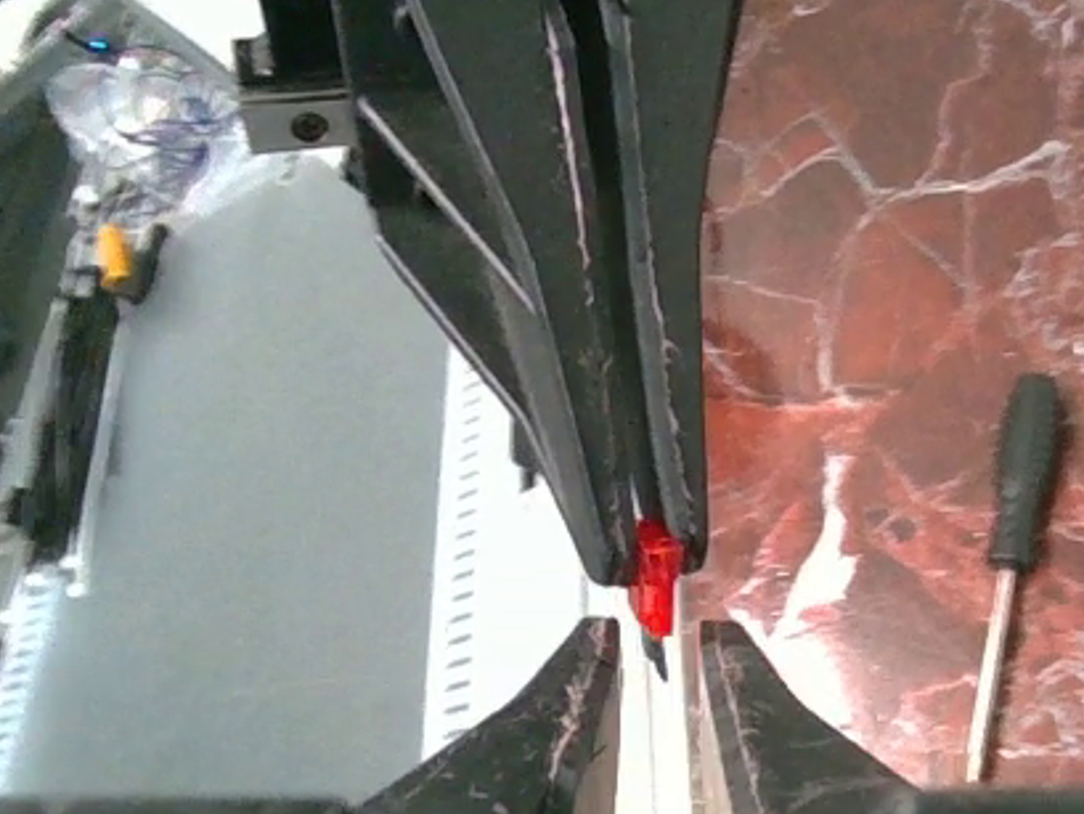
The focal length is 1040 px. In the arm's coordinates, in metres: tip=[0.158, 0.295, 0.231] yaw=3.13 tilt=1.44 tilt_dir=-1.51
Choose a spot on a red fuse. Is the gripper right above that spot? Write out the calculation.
Red fuse: pixel (655, 550)
Going straight down, the gripper lands at: (627, 633)
Error right in the picture ≈ 0.013 m
Error up in the picture ≈ 0.003 m
Picture right, in the arm's axes = (cos(yaw), sin(yaw)) = (cos(3.13), sin(3.13)) = (-1.000, 0.012)
Picture up, in the arm's axes = (-sin(yaw), cos(yaw)) = (-0.012, -1.000)
Move = error right * picture right + error up * picture up = 0.013 * (-1.000, 0.012) + 0.003 * (-0.012, -1.000) = (-0.013, -0.003) m
Target = tip + move = (0.158, 0.295) + (-0.013, -0.003) = (0.145, 0.292) m
Distance to move = sqrt((-0.013)^2 + (-0.003)^2) = 0.013 m
Lined up (within 0.02 m)? 0.013 < 0.02, so yes
